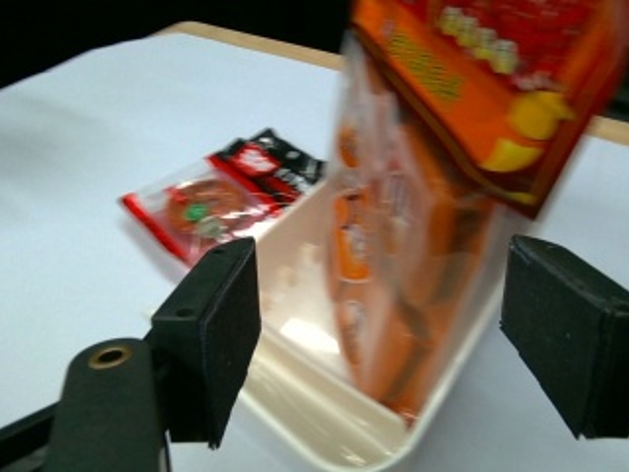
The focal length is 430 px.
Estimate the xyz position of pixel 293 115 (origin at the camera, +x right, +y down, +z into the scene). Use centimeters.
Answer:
(-2.1, -13.2, 46.8)

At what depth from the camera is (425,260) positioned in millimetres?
157

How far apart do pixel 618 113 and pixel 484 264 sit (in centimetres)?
179.9

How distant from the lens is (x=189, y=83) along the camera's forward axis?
55.2 centimetres

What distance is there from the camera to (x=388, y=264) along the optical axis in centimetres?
18.6

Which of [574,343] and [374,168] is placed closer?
[574,343]

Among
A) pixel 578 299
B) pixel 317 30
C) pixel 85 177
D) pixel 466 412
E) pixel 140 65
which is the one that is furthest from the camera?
pixel 317 30

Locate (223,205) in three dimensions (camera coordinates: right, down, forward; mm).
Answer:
(-72, -24, 345)

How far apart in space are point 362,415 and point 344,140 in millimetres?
146

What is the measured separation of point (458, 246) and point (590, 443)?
0.521 ft

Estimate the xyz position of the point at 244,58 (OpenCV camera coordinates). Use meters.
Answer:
(-0.094, -0.243, 0.589)

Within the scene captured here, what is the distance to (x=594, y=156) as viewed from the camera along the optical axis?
0.37 m

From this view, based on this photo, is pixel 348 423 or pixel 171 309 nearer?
pixel 171 309

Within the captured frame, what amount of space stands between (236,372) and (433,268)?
0.10 meters

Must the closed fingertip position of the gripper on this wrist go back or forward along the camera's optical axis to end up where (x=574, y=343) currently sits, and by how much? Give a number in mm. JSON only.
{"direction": "back", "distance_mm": 42}

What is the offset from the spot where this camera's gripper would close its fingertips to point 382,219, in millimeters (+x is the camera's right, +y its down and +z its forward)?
(14, -14, 81)

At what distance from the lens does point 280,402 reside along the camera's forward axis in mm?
240

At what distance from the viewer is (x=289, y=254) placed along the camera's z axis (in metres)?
0.29

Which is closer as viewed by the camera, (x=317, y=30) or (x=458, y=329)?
(x=458, y=329)

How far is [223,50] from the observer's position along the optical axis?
2.018 feet

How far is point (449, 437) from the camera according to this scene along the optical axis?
0.747 ft

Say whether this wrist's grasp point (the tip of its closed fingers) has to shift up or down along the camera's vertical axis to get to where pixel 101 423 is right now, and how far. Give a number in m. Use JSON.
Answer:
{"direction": "down", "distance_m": 0.016}

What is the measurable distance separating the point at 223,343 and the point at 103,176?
0.41m

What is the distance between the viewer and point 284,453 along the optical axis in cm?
22.9

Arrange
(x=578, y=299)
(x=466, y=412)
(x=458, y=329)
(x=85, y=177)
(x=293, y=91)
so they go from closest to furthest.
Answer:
(x=578, y=299) → (x=458, y=329) → (x=466, y=412) → (x=85, y=177) → (x=293, y=91)

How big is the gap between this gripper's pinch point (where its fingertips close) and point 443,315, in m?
0.07
